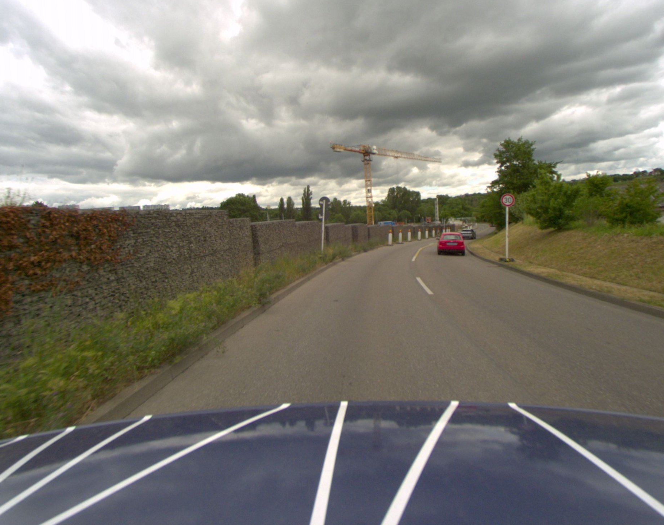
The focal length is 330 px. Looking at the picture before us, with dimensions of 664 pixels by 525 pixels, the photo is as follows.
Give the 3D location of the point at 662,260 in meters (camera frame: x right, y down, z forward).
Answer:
(8.97, -0.06, 8.50)

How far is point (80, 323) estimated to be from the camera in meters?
4.39

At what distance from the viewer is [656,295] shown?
7.31m

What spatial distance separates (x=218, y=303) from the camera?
559 centimetres

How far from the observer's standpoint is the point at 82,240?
4360 millimetres

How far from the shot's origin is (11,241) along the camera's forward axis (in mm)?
3580

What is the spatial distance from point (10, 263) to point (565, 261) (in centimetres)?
1507

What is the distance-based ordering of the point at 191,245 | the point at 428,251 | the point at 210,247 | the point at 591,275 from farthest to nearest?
the point at 428,251
the point at 591,275
the point at 210,247
the point at 191,245

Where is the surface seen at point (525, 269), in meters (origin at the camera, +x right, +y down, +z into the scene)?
(7.43, 0.25, 12.30)

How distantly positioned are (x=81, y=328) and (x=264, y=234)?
717 centimetres

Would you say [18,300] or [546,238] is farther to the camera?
[546,238]

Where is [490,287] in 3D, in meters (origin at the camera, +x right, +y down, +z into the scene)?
(4.64, 0.72, 9.38)

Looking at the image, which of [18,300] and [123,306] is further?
[123,306]

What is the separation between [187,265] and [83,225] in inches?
98.8

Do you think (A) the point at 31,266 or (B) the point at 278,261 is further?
(B) the point at 278,261

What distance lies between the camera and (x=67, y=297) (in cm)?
422

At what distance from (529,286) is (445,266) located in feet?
17.8

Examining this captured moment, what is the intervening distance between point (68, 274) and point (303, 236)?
1139 centimetres

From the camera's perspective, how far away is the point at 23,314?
374 centimetres

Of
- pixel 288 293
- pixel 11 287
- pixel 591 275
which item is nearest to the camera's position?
pixel 11 287

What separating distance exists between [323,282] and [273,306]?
12.8ft

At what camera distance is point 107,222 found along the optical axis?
4.92 meters

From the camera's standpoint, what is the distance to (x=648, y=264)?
8.69m
